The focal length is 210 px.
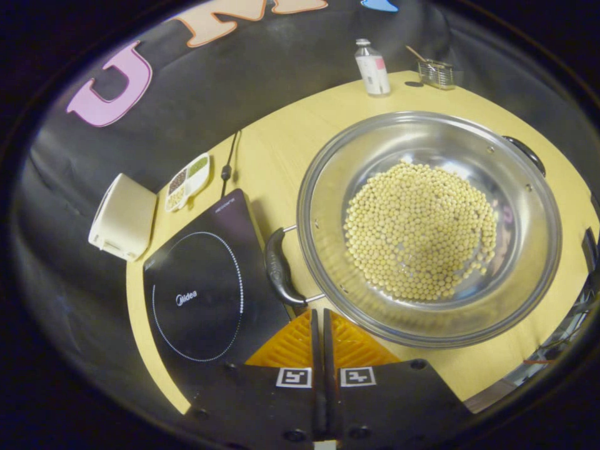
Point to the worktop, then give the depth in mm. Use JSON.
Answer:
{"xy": [271, 144], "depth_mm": 389}

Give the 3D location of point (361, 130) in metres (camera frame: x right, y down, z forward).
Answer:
(0.070, -0.127, 0.204)

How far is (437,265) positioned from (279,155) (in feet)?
1.07

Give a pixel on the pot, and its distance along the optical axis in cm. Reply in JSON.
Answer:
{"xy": [428, 228], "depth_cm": 19.4}

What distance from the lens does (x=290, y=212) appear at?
279 millimetres

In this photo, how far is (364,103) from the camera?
35.9 cm

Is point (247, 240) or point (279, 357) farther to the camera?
point (247, 240)

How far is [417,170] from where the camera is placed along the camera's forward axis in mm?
227

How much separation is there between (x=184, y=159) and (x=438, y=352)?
697 mm

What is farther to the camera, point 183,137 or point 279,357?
point 183,137

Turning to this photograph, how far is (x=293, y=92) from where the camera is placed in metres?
0.43

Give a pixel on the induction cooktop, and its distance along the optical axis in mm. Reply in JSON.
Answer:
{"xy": [200, 290], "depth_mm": 215}

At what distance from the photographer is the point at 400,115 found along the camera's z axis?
0.19 meters

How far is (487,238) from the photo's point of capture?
0.16m

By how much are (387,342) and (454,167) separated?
0.26m

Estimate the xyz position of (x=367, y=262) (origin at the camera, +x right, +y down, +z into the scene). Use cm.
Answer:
(7.3, 4.6, 20.3)

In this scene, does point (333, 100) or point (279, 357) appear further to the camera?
point (333, 100)

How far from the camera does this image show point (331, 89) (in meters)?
0.45

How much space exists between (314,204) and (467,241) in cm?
18.1

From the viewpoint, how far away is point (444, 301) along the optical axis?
0.494 ft
